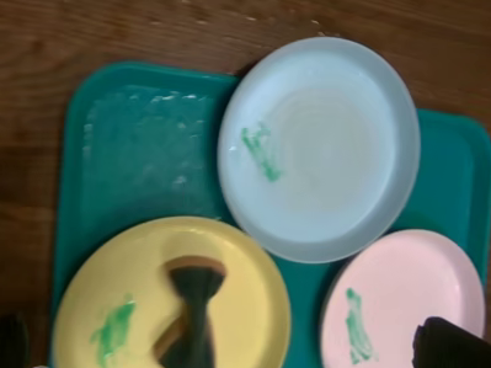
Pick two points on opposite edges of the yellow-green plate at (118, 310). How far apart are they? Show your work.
Real span ≈ 18.7 cm
Edges: (58, 315), (289, 313)
Span in pixels = √((289 − 58)² + (315 − 313)²) = 231 px
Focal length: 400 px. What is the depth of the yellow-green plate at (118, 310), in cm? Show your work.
Depth = focal length × real span / span in pixels = 400 × 18.7 / 231 = 32.4 cm
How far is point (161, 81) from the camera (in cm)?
31.4
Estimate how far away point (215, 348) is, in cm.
34.3
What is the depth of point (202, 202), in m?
0.34
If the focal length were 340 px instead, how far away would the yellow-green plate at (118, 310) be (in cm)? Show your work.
Depth = focal length × real span / span in pixels = 340 × 18.7 / 231 = 27.5 cm
